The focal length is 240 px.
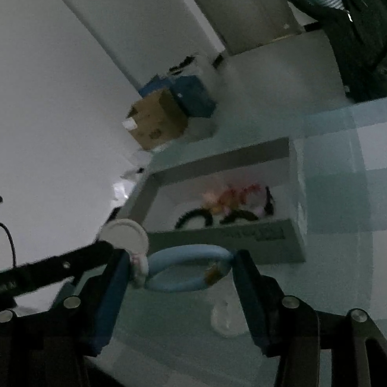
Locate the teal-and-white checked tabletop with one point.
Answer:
[372,233]

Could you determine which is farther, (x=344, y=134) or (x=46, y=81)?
(x=46, y=81)

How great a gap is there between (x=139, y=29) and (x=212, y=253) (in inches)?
70.84

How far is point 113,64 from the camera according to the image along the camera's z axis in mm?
1219

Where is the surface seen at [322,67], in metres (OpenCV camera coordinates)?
(0.812, -0.771, 1.202)

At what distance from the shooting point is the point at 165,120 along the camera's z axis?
3.773ft

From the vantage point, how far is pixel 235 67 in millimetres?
1930

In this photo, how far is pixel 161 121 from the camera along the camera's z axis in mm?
1155

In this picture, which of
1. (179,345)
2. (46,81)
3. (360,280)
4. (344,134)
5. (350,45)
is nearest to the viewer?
(360,280)

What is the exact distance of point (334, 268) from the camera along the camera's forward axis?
0.536 feet

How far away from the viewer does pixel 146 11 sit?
57.22 inches

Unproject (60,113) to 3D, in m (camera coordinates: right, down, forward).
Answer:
(-0.631, -0.381, 0.983)

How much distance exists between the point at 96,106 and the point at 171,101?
39.9cm

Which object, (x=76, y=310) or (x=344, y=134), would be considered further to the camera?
(x=344, y=134)

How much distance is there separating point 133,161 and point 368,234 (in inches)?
50.00

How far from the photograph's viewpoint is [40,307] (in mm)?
829

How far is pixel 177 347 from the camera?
0.609 feet

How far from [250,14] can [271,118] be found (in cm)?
152.9
